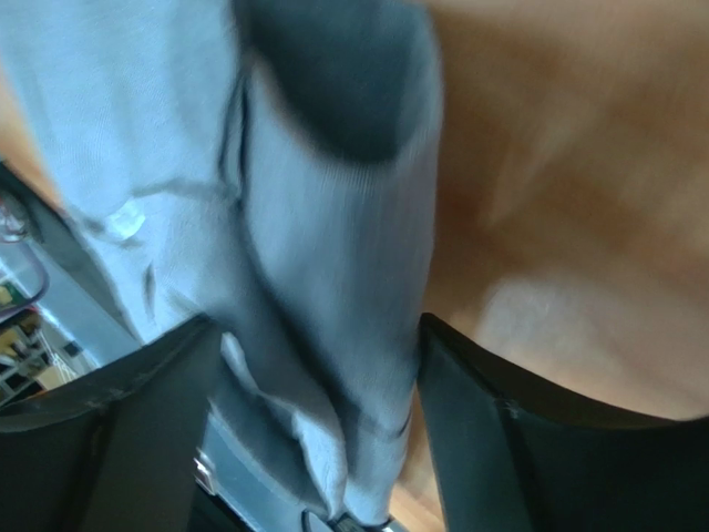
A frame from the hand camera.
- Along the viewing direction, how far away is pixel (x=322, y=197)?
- around 113mm
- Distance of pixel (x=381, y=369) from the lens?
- around 136mm
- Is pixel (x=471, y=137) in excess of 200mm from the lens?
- no
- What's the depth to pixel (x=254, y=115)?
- around 121mm
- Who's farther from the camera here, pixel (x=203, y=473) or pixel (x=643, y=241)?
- pixel (x=203, y=473)
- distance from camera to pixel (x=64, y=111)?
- around 174mm
